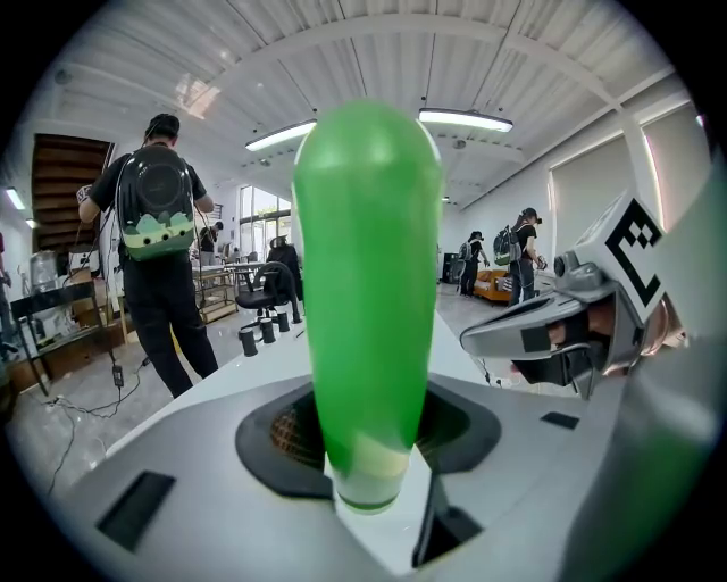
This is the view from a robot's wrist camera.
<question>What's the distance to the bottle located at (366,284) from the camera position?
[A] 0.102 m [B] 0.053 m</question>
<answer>[B] 0.053 m</answer>
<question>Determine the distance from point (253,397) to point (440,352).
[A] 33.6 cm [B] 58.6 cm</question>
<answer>[B] 58.6 cm</answer>
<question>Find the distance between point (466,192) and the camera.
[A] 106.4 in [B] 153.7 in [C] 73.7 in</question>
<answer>[B] 153.7 in</answer>
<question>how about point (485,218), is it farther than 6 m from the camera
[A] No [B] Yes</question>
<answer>[A] No</answer>
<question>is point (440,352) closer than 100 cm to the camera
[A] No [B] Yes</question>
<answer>[B] Yes</answer>
